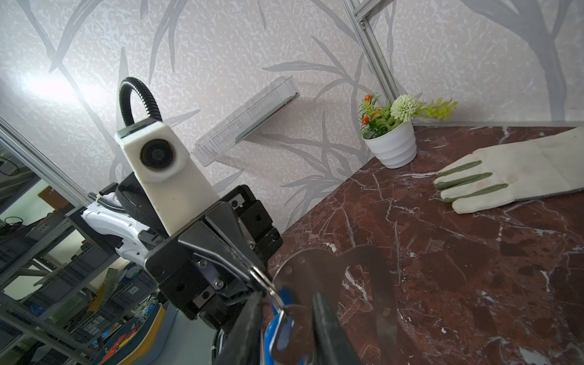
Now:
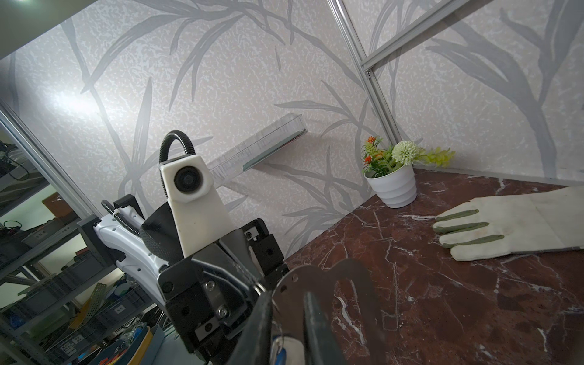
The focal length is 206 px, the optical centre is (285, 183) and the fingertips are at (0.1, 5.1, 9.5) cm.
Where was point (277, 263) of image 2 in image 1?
[266, 228]
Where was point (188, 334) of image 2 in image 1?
[187, 305]
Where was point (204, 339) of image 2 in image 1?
[204, 306]
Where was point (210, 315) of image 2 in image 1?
[206, 286]
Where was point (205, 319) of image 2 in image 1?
[202, 290]
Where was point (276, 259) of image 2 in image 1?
[265, 224]
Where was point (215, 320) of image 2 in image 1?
[212, 289]
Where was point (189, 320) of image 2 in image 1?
[185, 294]
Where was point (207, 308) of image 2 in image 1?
[202, 282]
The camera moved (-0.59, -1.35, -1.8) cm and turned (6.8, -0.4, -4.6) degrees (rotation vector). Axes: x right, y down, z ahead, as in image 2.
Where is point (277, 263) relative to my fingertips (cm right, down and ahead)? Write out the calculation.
Same point in image 1: (266, 228)
Lens distortion: small, but non-square pixels can throw off triangulation
Depth ≈ 20.9 cm
Right of the camera ≈ -0.8 cm
Down from the camera ≈ 7.5 cm
From the fingertips = (right, down, depth) - fingertips = (-0.8, 7.5, 20.9) - (0.1, 5.1, 9.5) = (-0.9, 2.4, 11.4) cm
If I closed now, would that point be between the fingertips? no
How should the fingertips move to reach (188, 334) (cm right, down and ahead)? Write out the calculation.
Same point in image 1: (187, 305)
Lens distortion: small, but non-square pixels can throw off triangulation
Depth ≈ 16.2 cm
Right of the camera ≈ -7.7 cm
Down from the camera ≈ 11.1 cm
From the fingertips = (right, down, depth) - fingertips = (-7.7, 11.1, 16.2) - (0.1, 5.1, 9.5) = (-7.8, 6.0, 6.7) cm
If I closed now, would that point be between the fingertips? no
